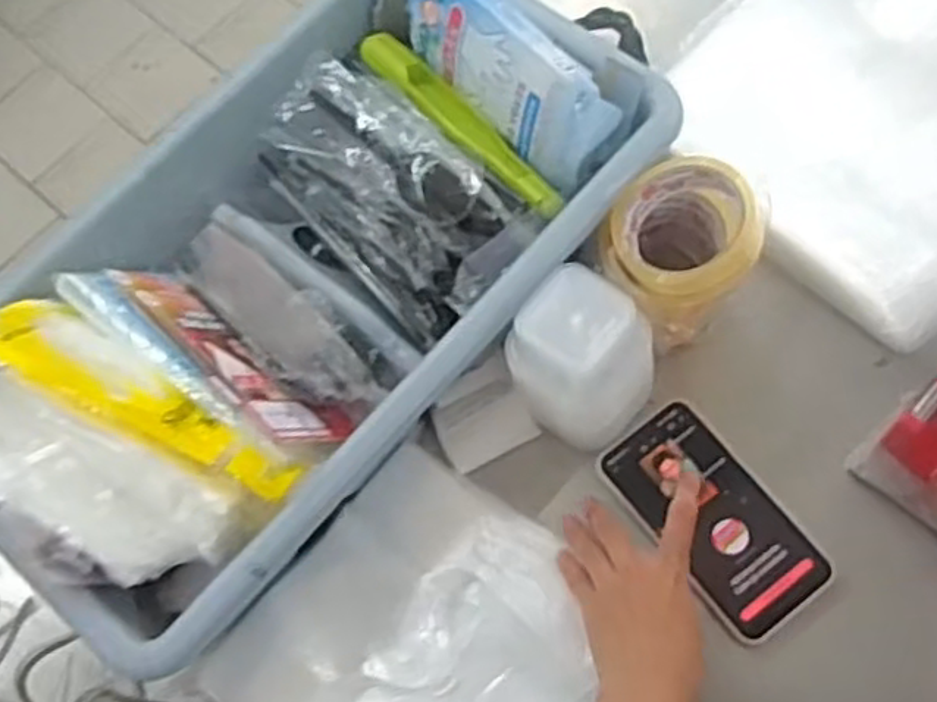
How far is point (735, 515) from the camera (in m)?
0.622
